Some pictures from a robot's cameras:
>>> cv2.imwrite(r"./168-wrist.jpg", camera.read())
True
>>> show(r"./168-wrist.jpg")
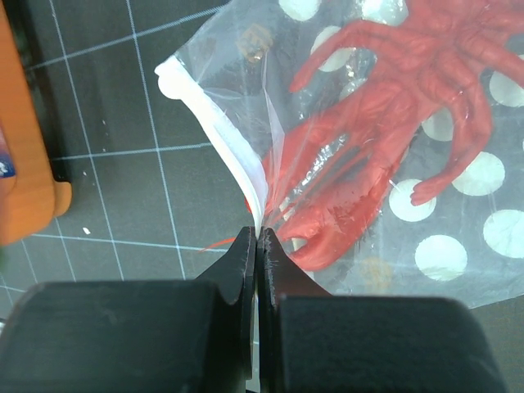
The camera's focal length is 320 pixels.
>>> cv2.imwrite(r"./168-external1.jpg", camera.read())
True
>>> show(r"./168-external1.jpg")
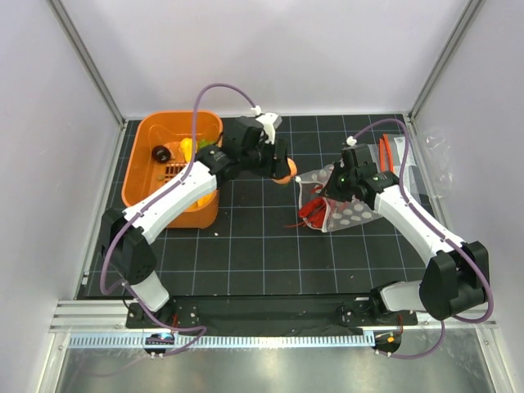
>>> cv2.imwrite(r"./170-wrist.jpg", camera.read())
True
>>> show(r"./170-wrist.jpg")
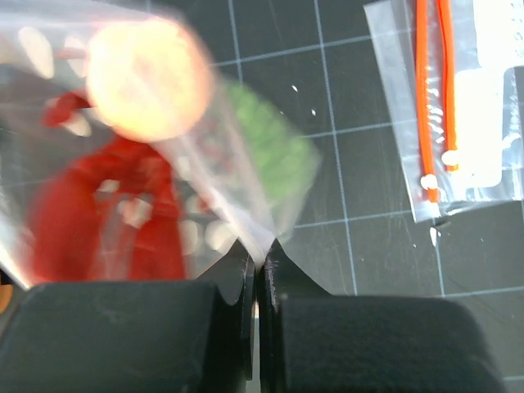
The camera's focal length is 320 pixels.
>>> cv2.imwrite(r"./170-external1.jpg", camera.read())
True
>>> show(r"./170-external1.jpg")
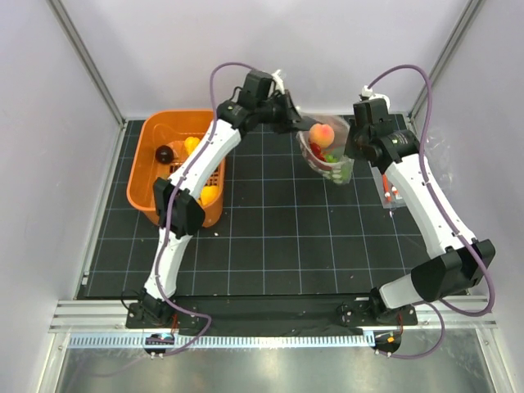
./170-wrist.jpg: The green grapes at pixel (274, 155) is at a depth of 39.7 cm.
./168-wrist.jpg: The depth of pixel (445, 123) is 20.5 cm.
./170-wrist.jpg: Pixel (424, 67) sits 37.4 cm from the camera.
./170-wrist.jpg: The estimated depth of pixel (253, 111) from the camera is 39.7 cm.
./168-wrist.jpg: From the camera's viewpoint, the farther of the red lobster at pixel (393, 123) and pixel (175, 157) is pixel (175, 157).
